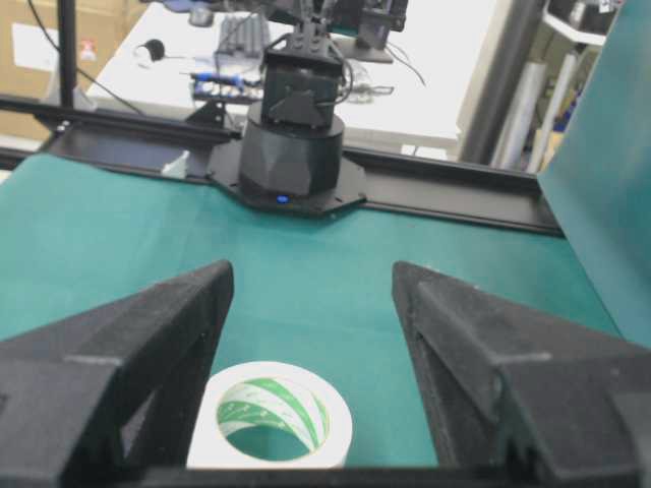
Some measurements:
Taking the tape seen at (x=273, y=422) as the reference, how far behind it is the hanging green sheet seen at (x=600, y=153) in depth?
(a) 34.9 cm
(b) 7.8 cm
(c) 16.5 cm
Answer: a
